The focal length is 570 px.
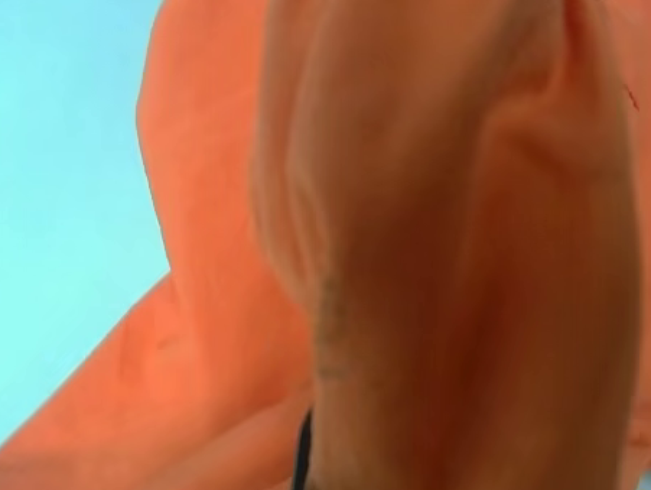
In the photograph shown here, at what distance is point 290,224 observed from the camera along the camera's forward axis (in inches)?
3.76

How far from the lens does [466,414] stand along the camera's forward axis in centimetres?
7.6

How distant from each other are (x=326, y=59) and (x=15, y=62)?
0.230m

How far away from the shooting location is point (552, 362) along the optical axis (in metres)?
0.080

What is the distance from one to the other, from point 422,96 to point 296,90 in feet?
0.070

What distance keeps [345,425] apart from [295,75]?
0.196 feet

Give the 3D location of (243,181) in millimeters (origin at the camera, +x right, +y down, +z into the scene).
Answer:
(-22, -17, 154)

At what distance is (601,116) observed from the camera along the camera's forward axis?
0.106 meters

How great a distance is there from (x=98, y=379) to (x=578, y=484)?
130mm

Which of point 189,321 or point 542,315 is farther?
point 189,321

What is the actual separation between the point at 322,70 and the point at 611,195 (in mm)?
56

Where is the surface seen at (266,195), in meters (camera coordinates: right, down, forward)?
(-0.011, -0.009, 0.104)

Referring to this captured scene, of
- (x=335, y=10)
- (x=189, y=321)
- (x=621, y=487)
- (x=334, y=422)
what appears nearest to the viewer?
(x=334, y=422)

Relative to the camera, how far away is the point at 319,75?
9.2cm

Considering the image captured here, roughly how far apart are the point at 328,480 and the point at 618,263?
0.060m

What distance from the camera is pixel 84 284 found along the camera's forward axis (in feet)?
0.708

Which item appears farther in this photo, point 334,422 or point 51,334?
point 51,334

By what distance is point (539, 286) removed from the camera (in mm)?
86

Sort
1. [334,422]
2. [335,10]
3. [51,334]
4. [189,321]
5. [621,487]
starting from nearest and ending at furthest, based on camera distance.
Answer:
[334,422]
[335,10]
[621,487]
[189,321]
[51,334]

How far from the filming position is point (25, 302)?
22.0 centimetres

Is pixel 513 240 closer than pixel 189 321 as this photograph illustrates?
Yes

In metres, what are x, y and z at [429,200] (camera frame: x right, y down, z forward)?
(0.016, -0.007, 0.087)

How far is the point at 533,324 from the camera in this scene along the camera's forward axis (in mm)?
82
